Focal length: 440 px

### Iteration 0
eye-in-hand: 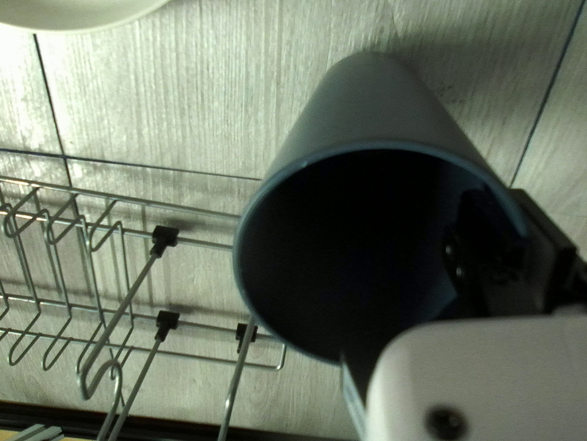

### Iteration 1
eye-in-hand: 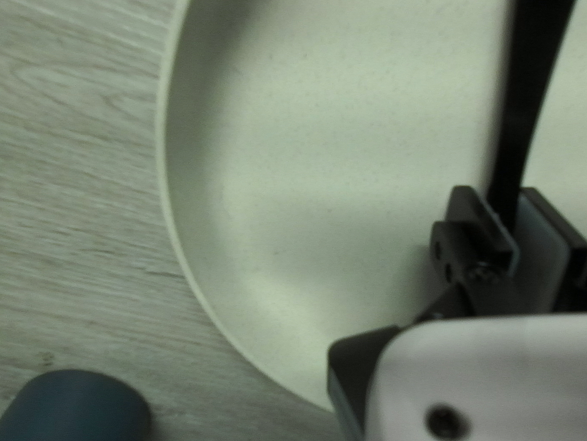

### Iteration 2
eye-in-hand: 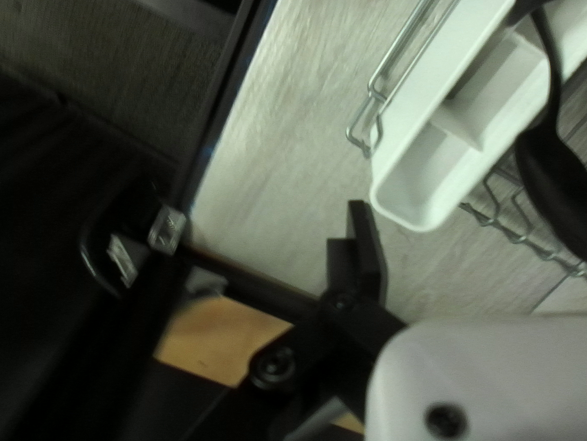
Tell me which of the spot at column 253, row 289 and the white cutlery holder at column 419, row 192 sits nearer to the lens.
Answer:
The white cutlery holder at column 419, row 192
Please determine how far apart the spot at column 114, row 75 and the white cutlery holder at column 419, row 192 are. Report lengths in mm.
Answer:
~1194mm
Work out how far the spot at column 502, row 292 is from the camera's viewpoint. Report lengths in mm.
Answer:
~377mm
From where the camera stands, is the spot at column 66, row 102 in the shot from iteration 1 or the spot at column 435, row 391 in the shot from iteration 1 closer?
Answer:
The spot at column 435, row 391 in the shot from iteration 1
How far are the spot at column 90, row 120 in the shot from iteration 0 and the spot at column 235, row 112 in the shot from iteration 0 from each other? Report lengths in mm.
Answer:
~96mm
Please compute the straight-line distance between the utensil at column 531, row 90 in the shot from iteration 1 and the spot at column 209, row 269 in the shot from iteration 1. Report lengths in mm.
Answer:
~117mm
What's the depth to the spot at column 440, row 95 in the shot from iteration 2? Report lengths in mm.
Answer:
~199mm
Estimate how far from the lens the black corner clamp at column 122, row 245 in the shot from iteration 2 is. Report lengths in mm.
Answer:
~360mm
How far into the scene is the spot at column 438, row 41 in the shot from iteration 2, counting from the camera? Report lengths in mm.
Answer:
~252mm
